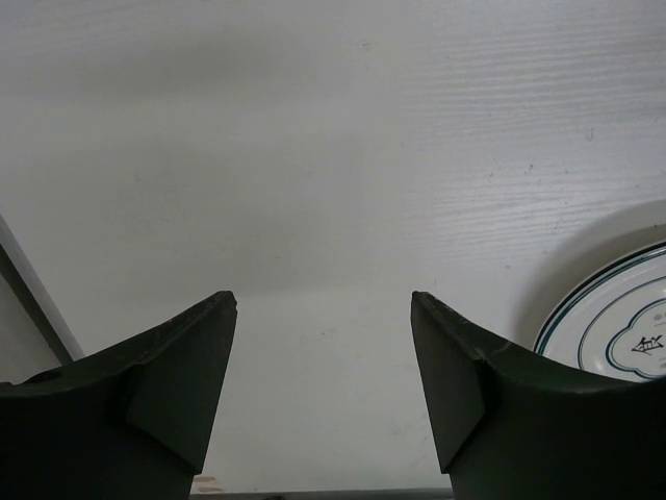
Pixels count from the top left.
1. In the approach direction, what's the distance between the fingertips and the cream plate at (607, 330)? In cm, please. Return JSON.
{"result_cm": 5.3}
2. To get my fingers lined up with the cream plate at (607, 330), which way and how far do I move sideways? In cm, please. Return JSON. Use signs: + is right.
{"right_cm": 19.3}
